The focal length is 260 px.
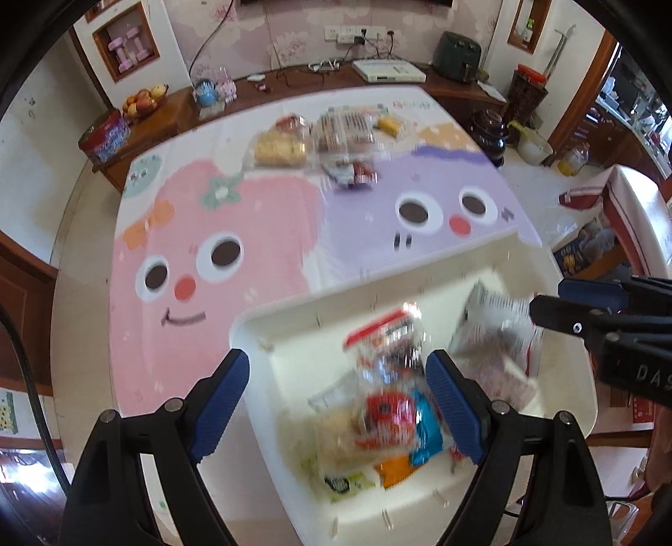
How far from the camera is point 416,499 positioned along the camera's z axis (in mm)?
199

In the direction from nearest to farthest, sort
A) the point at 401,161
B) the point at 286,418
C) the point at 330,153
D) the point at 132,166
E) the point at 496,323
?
the point at 496,323 < the point at 286,418 < the point at 330,153 < the point at 401,161 < the point at 132,166

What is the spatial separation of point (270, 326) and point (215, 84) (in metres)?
1.333

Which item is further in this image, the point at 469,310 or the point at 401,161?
the point at 401,161

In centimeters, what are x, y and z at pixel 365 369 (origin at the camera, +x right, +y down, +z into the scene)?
(3.0, 8.2, 24.1)

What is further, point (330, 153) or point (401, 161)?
point (401, 161)

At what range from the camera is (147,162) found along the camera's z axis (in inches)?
14.97

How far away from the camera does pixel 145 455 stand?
0.700ft

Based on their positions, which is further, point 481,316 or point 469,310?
point 469,310

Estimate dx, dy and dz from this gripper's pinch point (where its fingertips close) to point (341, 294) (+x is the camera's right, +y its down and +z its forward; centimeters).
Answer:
(0.6, -2.7, 7.7)

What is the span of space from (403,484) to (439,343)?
0.164 meters

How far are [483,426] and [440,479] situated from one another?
0.231 metres

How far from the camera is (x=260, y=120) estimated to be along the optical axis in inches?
15.62

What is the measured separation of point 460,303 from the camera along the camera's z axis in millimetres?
274

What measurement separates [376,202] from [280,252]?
0.455 ft

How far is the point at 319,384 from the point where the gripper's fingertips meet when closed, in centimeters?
13.5

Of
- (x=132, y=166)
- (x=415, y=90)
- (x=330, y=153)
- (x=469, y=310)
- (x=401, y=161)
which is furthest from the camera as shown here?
(x=415, y=90)

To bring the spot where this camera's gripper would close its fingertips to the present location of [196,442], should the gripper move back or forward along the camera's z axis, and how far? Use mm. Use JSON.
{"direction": "back", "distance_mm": 68}

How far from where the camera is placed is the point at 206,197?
0.335m

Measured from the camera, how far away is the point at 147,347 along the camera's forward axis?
26.2cm

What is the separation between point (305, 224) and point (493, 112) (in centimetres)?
137.5

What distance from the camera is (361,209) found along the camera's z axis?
32.0 cm

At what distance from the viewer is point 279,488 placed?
0.143 m

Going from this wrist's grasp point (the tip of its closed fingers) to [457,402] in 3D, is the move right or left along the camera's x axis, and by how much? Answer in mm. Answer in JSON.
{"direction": "right", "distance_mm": 45}

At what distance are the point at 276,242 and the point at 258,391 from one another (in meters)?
0.179

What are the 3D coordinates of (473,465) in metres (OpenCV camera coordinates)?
(0.157, 0.205, 0.208)

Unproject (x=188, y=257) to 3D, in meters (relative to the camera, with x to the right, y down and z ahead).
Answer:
(-0.193, -0.037, 0.303)
